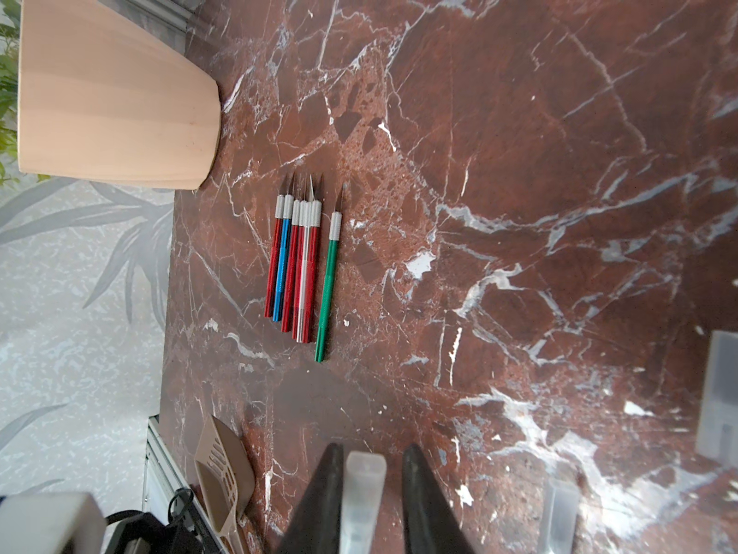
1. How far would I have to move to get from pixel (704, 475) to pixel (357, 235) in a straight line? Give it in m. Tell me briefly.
Estimated: 0.206 m.
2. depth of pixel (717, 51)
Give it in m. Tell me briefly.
0.114 m or so.
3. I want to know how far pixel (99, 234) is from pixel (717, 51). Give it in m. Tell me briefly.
Best guess: 0.742 m.
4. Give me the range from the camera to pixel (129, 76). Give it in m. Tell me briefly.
It's 0.338 m away.
